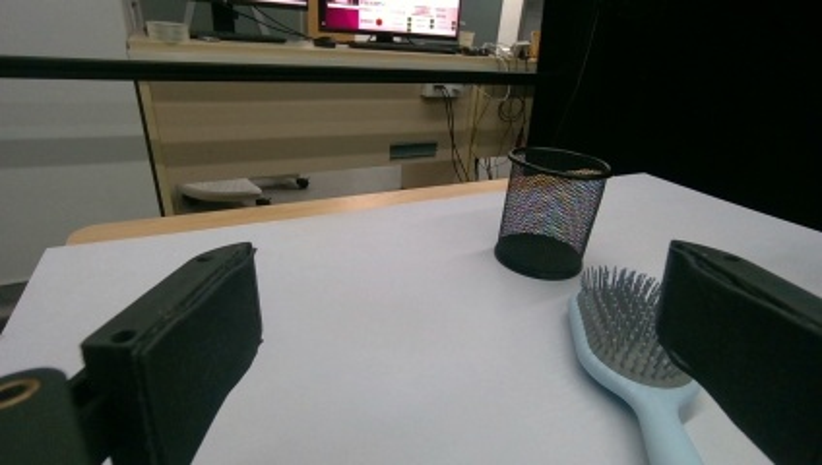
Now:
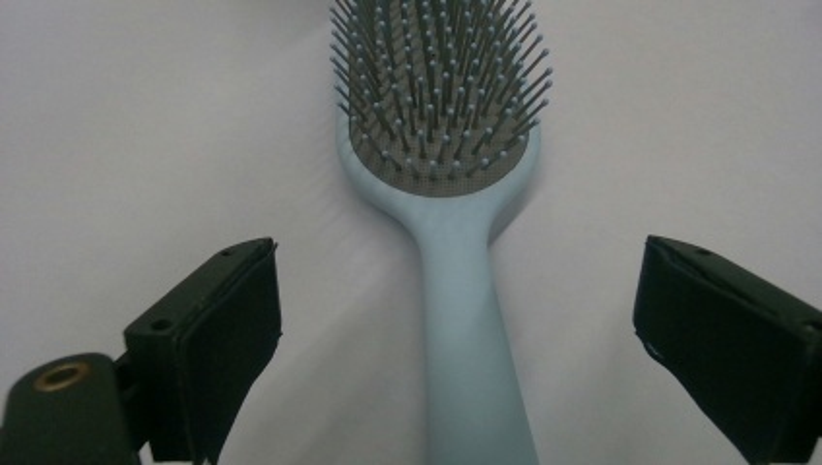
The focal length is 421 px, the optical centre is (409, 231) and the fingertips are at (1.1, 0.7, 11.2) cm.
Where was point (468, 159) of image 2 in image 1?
[663, 369]
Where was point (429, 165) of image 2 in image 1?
[639, 367]
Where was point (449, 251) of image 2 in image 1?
[658, 412]
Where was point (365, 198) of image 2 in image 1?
[596, 380]
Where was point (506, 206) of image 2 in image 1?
[685, 405]
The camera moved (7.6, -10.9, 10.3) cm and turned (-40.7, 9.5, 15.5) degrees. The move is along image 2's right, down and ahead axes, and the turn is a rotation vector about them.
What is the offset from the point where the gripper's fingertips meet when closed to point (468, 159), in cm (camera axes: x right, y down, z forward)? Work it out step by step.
Same point in image 1: (663, 369)
Lens distortion: small
Without the rotation = (663, 369) rotated by (40.7, -9.5, -15.5) degrees = (575, -6)
Disparity in y = -6 - 159 = -165 px
Pixels from centre = -6 - 231 = -237 px
Depth = (focal length * move down - pixels from centre * move ahead) / disparity = (421 * (-10.9) - (-237) * 10.3) / (-165) = (-4588.9 - (-2441.1)) / (-165) = -2147.8 / (-165) = 13.0 cm
Right of the camera = (x - centre x) * depth / focal length = (468 - 409) * 13.0 / 421 = 1.8 cm
Down from the camera = (y - centre y) * depth / focal length = (159 - 231) * 13.0 / 421 = -2.2 cm
Offset = (right, down, depth) - fingertips = (1.8, -2.2, 13.0) - (1.1, 0.7, 11.2) = (0.7, -2.9, 1.8) cm
Is that point where the fingertips would close? no
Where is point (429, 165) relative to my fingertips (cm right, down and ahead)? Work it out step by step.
Same point in image 1: (639, 367)
Lens distortion: small
Without the rotation = (639, 367) rotated by (40.7, -9.5, -15.5) degrees = (553, -2)
Disparity in y = -2 - 165 = -167 px
Pixels from centre = -2 - 231 = -233 px
Depth = (focal length * move down - pixels from centre * move ahead) / disparity = (421 * (-10.9) - (-233) * 10.3) / (-167) = (-4588.9 - (-2399.9)) / (-167) = -2189 / (-167) = 13.1 cm
Right of the camera = (x - centre x) * depth / focal length = (429 - 409) * 13.1 / 421 = 0.6 cm
Down from the camera = (y - centre y) * depth / focal length = (165 - 231) * 13.1 / 421 = -2.1 cm
Offset = (right, down, depth) - fingertips = (0.6, -2.1, 13.1) - (1.1, 0.7, 11.2) = (-0.5, -2.8, 1.9) cm
Is that point where the fingertips would close? no
